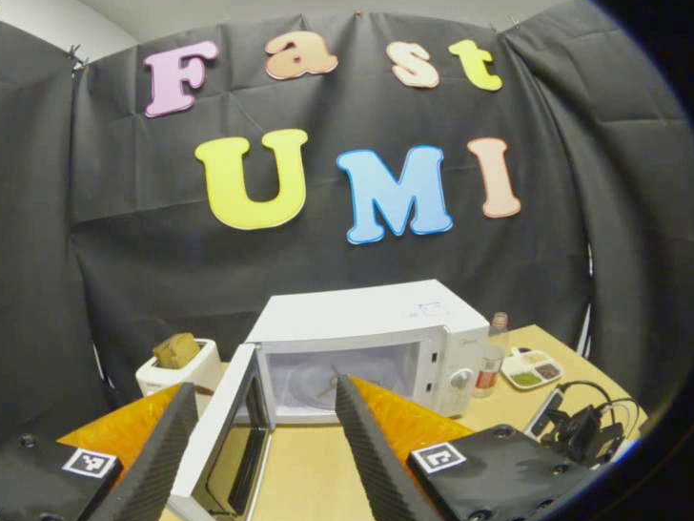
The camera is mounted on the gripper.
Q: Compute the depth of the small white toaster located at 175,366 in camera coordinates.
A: approximately 55.1 cm
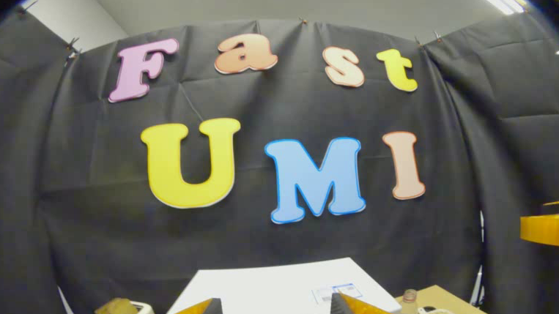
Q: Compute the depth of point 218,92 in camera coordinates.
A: approximately 83.6 cm
